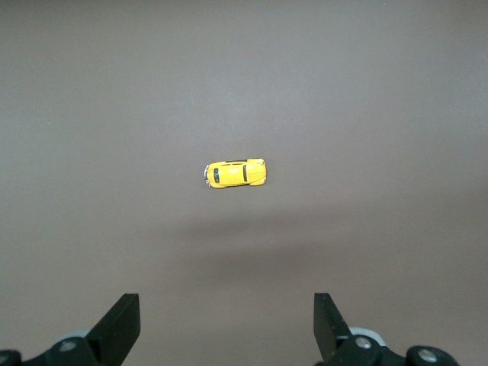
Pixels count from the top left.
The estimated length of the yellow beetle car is 10.9 cm.
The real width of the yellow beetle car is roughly 4.3 cm.
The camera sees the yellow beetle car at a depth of 51.5 cm.
